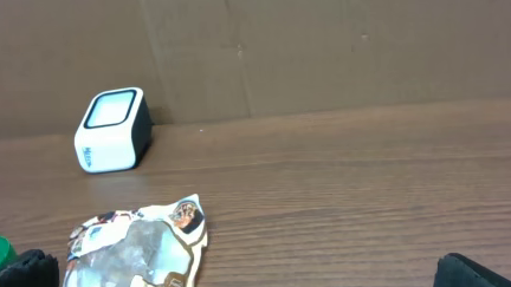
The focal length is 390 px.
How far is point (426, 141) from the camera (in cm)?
48.8
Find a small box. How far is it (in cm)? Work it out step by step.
Position in the image: (112, 134)
Edge pixels: (74, 136), (152, 125)
Apparent span = √((152 - 74)² + (136 - 125)²) = 79 px
Physical span ≈ 11.6 cm
Depth = focal length × physical span / apparent span = 390 × 11.6 / 79 = 57.3 cm
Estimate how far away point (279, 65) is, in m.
0.61
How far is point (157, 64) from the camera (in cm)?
65.7
